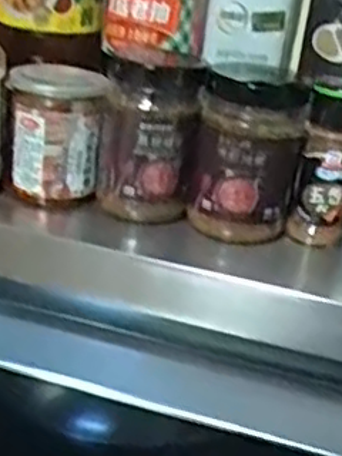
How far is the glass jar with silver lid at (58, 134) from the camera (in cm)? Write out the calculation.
Edge pixels: (59, 64), (59, 206)
Real span ≈ 9.8 cm
Span in the image = 206 - 64 = 142 px
Focal length ≈ 830 px
Depth = focal length × real span / span in the image = 830 × 9.8 / 142 = 57.3 cm
